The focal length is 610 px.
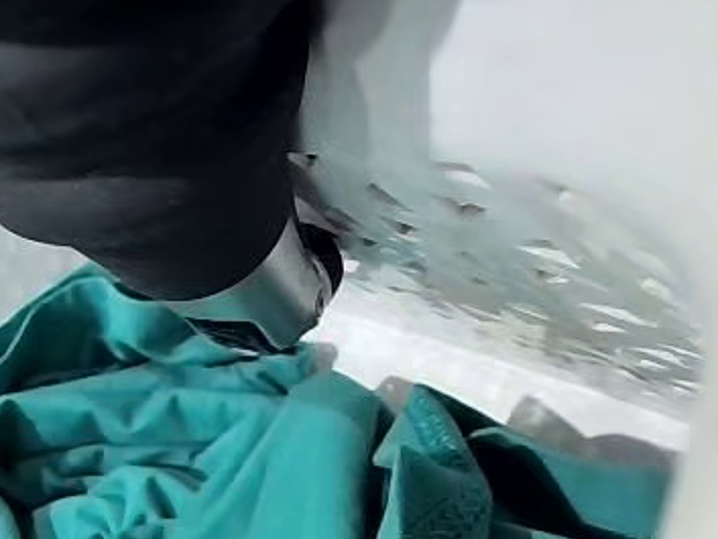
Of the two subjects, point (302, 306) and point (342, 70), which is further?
point (302, 306)

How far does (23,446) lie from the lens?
0.19 meters

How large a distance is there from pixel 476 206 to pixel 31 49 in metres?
0.06

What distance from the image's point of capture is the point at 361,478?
5.11 inches

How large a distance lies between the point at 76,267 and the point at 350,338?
110 millimetres

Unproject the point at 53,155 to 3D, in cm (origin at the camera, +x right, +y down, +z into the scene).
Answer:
(-2.5, -1.0, 4.9)

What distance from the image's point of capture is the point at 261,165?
6.5cm

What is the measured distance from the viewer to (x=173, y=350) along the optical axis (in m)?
0.21

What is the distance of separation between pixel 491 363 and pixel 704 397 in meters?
0.15

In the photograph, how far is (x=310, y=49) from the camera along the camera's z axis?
7.1cm

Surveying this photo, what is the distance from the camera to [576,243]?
0.268ft

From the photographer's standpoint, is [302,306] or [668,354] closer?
[302,306]

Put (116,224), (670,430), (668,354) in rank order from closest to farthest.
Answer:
(116,224), (668,354), (670,430)

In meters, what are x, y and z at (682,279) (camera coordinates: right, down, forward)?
(0.034, 0.001, 0.069)

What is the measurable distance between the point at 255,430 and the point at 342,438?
0.07 metres

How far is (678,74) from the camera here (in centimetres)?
5.7

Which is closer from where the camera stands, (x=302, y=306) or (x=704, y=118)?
(x=704, y=118)

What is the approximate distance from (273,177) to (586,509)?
0.10m

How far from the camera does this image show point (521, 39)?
6.4 centimetres

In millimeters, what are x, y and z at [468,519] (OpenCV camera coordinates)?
(18, 41, 106)

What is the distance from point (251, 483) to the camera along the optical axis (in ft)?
0.58

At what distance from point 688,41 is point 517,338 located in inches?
4.97

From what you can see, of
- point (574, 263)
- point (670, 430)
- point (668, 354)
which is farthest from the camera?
point (670, 430)
